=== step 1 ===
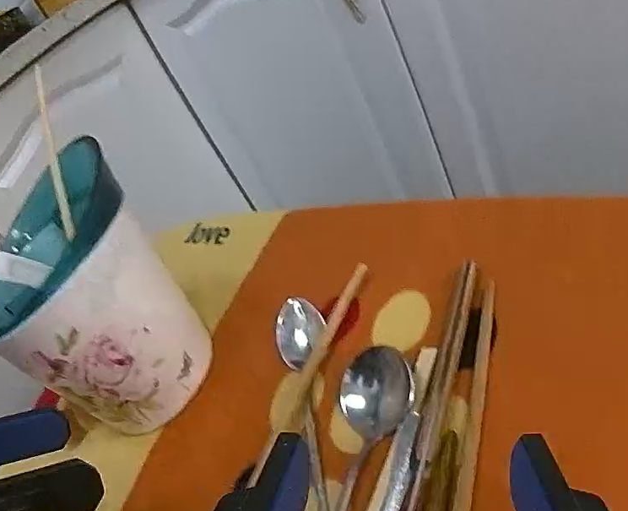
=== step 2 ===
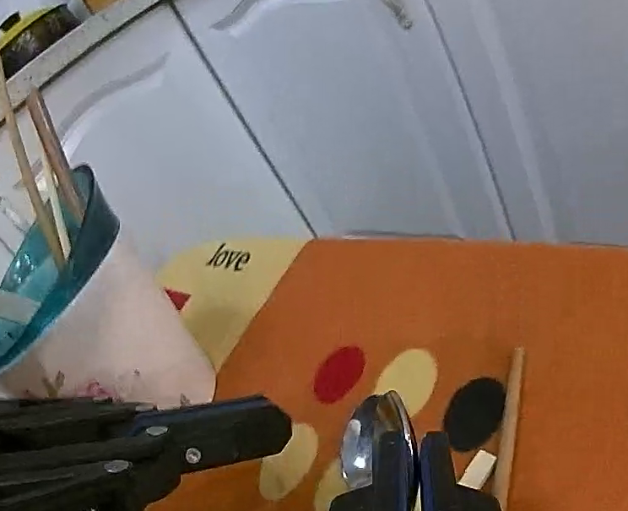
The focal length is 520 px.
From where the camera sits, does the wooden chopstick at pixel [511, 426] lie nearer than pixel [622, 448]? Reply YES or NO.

NO.

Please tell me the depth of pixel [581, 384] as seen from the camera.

19.0 cm.

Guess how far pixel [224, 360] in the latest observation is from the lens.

32.7 cm.

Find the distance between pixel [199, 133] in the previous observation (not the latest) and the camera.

99.4 cm.

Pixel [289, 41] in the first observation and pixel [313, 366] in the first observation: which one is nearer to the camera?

Pixel [313, 366] in the first observation.

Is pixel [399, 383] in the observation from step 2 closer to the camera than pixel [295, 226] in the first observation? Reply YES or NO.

YES.

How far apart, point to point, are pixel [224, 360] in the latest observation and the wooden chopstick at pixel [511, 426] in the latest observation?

19.4 cm.

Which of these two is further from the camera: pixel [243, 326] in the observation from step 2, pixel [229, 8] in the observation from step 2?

Pixel [229, 8] in the observation from step 2.

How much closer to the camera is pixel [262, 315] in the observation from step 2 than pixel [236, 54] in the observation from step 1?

47.5 cm.

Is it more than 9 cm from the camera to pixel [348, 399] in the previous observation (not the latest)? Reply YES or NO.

YES.

